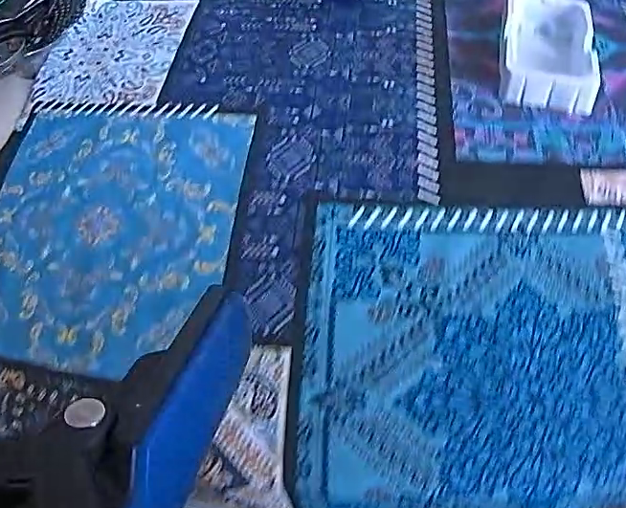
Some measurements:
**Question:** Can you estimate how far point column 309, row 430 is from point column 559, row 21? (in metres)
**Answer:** 0.364 m

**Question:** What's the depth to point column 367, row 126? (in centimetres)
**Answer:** 39.1 cm

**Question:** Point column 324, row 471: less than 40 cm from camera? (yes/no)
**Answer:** yes

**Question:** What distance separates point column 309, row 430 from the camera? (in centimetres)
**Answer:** 29.2 cm

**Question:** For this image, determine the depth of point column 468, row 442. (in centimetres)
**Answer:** 28.1 cm

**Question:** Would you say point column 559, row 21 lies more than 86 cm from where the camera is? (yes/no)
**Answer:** no

